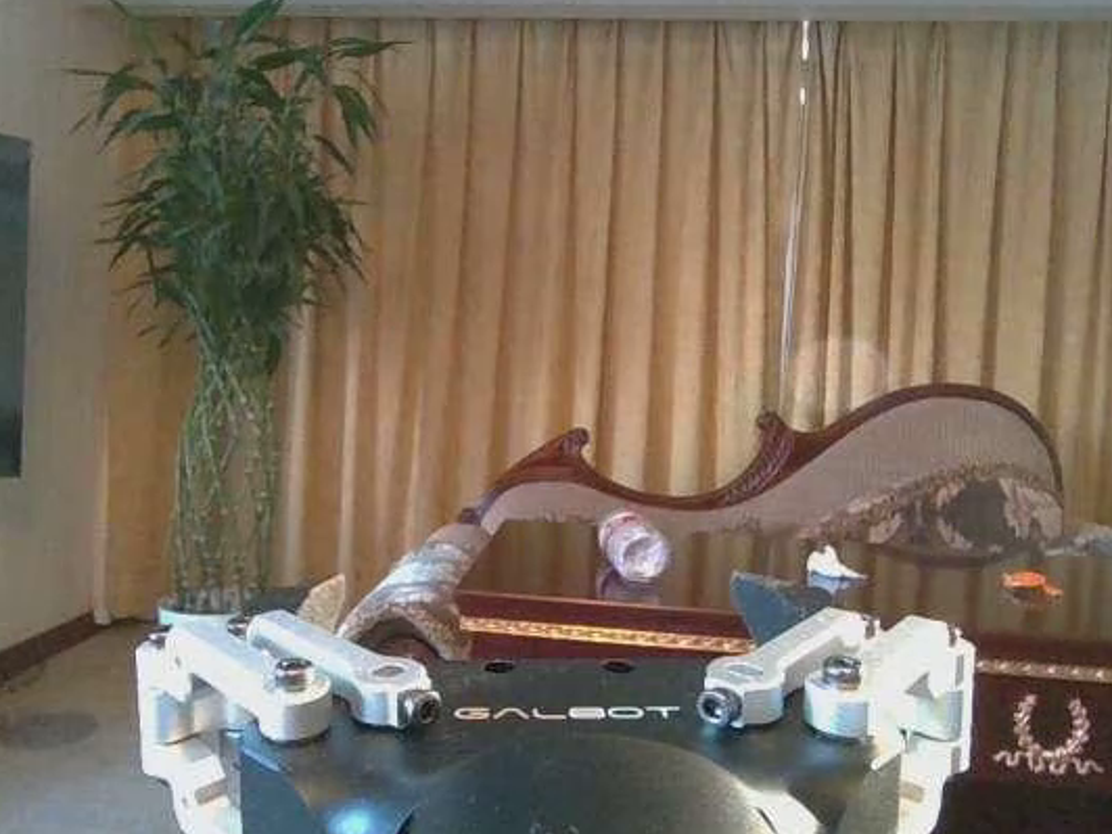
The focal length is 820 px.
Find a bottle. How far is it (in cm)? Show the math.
Position in the image: (632, 544)
Opposite edges: (613, 564), (651, 526)
Apparent span = sqrt((651 - 613)^2 + (564 - 526)^2) = 54 px
Physical span: about 6.1 cm
Depth = focal length * physical span / apparent span = 820 * 6.1 / 54 = 92.6 cm
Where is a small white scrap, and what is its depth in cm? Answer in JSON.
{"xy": [822, 565], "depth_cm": 99.9}
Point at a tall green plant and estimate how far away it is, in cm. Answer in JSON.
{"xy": [233, 220], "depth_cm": 226.2}
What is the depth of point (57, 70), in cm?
273.2
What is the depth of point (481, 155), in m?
2.991
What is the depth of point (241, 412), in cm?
242.4
